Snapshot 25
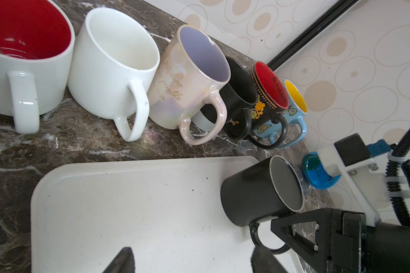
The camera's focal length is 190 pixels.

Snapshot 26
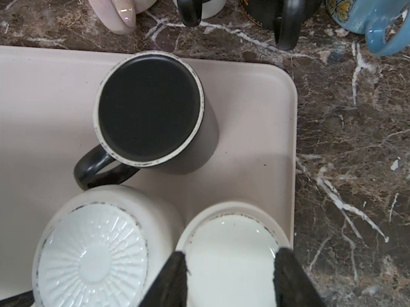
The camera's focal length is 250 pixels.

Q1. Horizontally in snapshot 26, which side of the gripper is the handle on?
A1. Left

